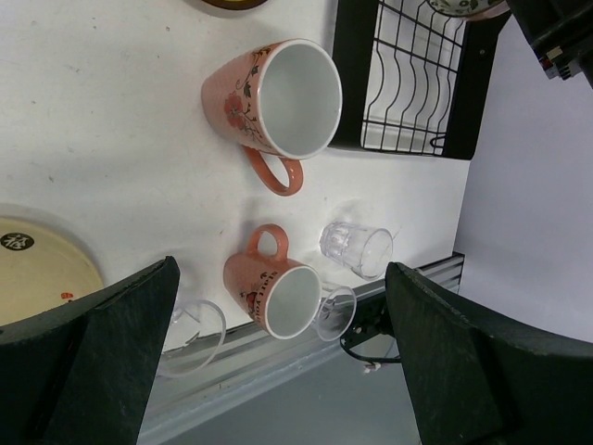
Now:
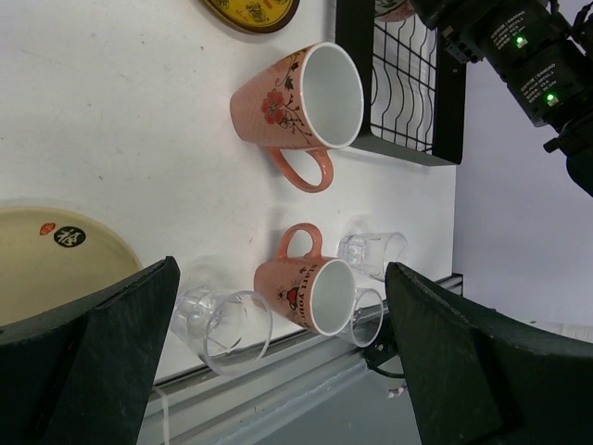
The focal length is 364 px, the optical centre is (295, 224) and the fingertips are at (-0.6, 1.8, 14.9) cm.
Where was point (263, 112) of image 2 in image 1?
[225, 112]
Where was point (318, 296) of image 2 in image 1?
[275, 304]
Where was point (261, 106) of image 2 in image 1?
[224, 106]
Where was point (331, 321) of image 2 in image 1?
[289, 326]
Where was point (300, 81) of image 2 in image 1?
[258, 89]
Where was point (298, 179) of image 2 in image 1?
[270, 177]
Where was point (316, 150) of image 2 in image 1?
[282, 157]
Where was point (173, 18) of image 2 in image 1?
out of view
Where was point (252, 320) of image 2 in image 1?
[215, 312]
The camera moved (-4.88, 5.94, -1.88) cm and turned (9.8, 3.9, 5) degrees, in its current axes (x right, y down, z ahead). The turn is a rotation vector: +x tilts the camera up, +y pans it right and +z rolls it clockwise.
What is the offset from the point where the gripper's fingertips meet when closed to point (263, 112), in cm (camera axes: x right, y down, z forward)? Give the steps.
Same point in image 1: (225, 112)
Lens distortion: small
With the camera's turn undone = (225, 112) rotated by (-9.8, -3.9, -5) degrees = (195, 183)
Disparity in y = 183 - 112 = 71 px
Pixels from centre = 183 - 224 = -41 px
Depth = (focal length * move down - pixels from centre * move ahead) / disparity = (364 * 5.94 - (-41) * (-1.88)) / 71 = (2162.16 - 77.08) / 71 = 2085.08 / 71 = 29.4 cm
Right of the camera = (x - centre x) * depth / focal length = (263 - 295) * 29.4 / 364 = -2.6 cm
Down from the camera = (y - centre y) * depth / focal length = (112 - 224) * 29.4 / 364 = -9.0 cm
From the fingertips = (right, down, depth) - fingertips = (-2.6, -9.0, 29.4) - (-0.6, 1.8, 14.9) = (-2.0, -10.8, 14.5) cm
Between the fingers? no
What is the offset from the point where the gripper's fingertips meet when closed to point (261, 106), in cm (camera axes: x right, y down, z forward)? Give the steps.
Same point in image 1: (224, 106)
Lens distortion: small
With the camera's turn undone = (224, 106) rotated by (-9.8, -3.9, -5) degrees = (194, 178)
Disparity in y = 178 - 106 = 72 px
Pixels from centre = 178 - 224 = -46 px
Depth = (focal length * move down - pixels from centre * move ahead) / disparity = (364 * 5.94 - (-46) * (-1.88)) / 72 = (2162.16 - 86.48) / 72 = 2075.68 / 72 = 28.8 cm
Right of the camera = (x - centre x) * depth / focal length = (261 - 295) * 28.8 / 364 = -2.7 cm
Down from the camera = (y - centre y) * depth / focal length = (106 - 224) * 28.8 / 364 = -9.3 cm
From the fingertips = (right, down, depth) - fingertips = (-2.7, -9.3, 28.8) - (-0.6, 1.8, 14.9) = (-2.1, -11.1, 13.9) cm
Between the fingers? no
